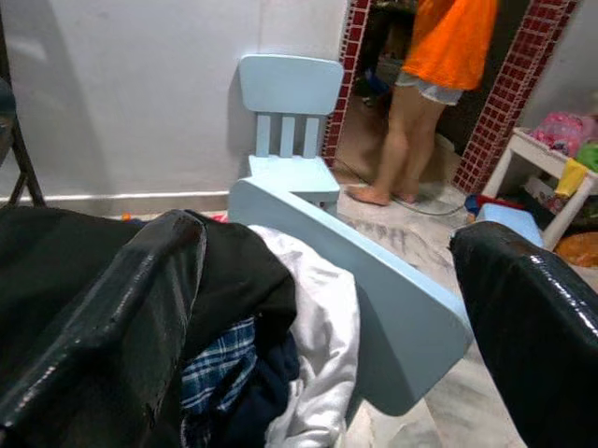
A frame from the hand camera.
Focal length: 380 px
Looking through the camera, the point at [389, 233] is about 163 cm away.
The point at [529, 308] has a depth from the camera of 7 cm.
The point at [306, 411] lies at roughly 32 cm from the camera.
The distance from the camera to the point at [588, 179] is 149 cm.
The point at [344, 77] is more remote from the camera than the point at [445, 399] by 37 cm.
